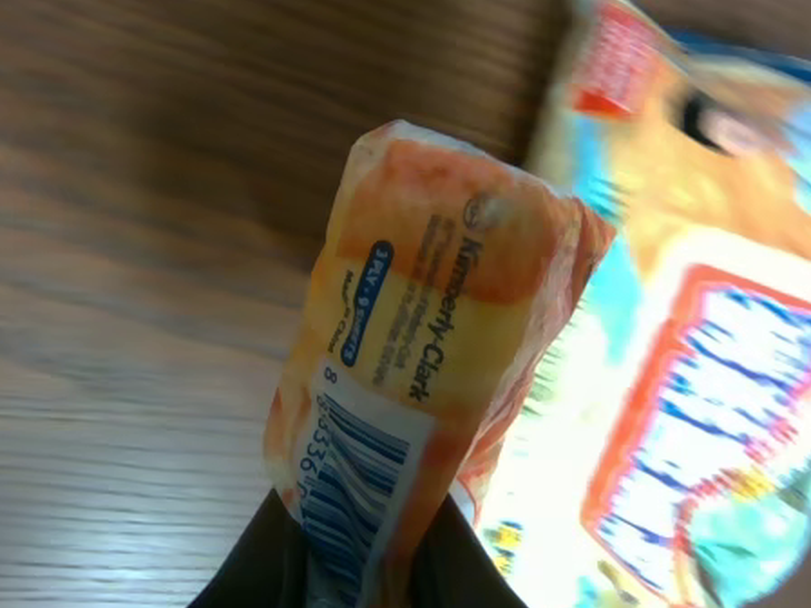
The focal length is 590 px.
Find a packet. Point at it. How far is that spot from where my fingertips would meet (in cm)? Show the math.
Where the fingertips would meet: at (339, 501), depth ~ 9.5 cm
Packet: at (462, 254), depth ~ 6.5 cm
Ahead = object depth - fingertip depth = 6.5 - 9.5 = -3.0 cm
Right of the fingertips ~ 1.4 cm
Down from the fingertips ~ -3.8 cm
Straight-line distance = sqrt(ahead**2 + right**2 + down**2) = sqrt((-3.0)**2 + 1.4**2 + (-3.8)**2) = 5.0 cm
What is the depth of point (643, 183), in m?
0.136
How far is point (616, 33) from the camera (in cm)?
14.2
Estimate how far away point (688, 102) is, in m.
0.137
